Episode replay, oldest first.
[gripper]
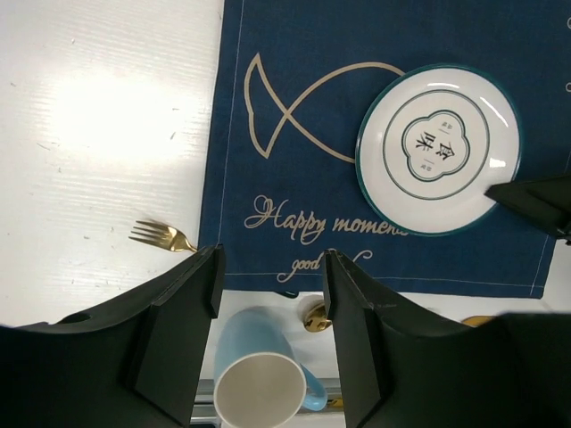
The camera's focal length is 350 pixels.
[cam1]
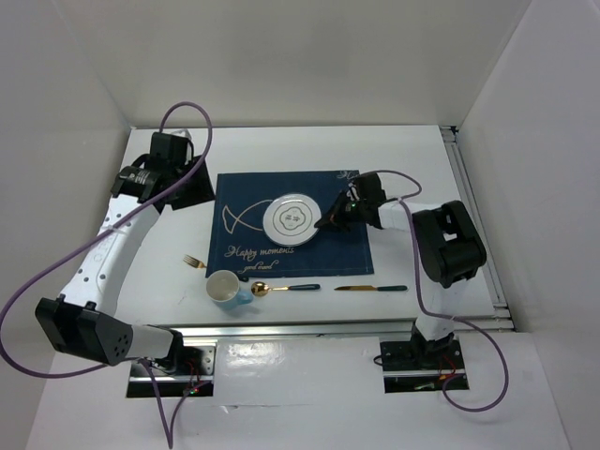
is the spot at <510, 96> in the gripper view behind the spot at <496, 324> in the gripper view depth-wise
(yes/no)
yes
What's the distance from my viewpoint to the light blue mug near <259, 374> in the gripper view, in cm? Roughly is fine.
33
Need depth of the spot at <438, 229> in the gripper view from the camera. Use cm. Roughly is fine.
42
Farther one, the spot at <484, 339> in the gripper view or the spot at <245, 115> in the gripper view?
spot at <245, 115> in the gripper view
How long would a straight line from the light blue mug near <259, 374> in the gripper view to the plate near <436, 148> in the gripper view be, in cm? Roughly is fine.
31
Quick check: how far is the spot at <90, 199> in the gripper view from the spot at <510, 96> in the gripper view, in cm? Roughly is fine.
48
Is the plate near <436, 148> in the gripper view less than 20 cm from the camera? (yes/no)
no
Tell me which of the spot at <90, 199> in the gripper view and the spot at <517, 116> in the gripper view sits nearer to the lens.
spot at <90, 199> in the gripper view
